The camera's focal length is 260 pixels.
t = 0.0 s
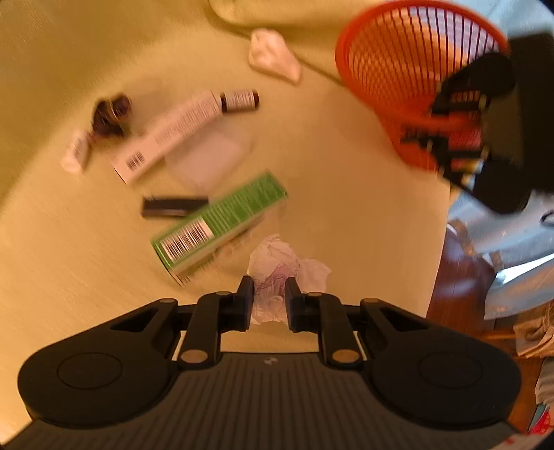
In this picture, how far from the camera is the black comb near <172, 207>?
Roughly 22.9 cm
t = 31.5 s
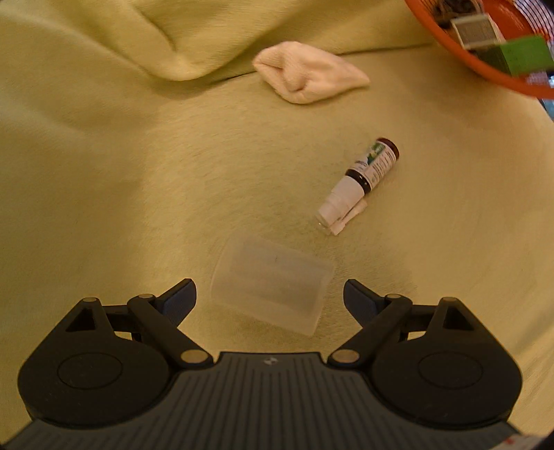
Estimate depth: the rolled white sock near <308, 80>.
Roughly 21.4 cm
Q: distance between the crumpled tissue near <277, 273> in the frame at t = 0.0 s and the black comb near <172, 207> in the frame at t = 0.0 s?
Roughly 13.6 cm
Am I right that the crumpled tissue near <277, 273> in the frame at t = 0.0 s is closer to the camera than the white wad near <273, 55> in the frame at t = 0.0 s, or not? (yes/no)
Yes
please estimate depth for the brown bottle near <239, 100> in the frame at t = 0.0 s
Roughly 28.1 cm
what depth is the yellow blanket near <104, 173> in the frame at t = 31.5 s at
Roughly 19.7 cm
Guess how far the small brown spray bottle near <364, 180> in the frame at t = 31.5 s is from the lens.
Roughly 17.9 cm
